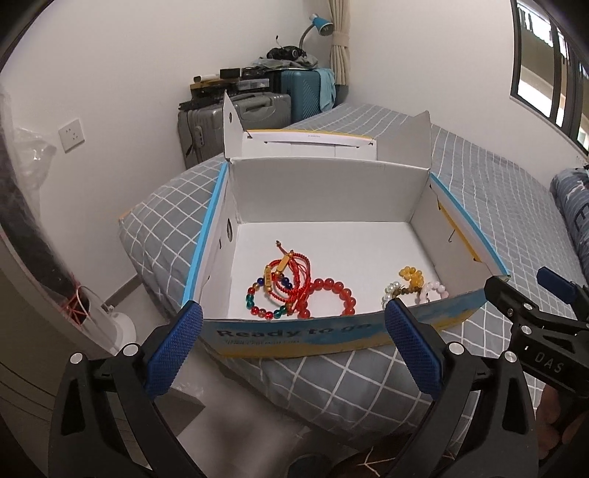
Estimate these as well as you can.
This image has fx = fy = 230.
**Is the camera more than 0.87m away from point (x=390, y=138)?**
nope

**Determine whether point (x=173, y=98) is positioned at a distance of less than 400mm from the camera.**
nope

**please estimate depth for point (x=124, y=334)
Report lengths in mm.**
687

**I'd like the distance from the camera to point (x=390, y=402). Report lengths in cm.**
18.9

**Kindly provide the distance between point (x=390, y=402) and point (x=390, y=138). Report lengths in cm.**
52.4

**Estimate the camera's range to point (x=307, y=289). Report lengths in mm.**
282

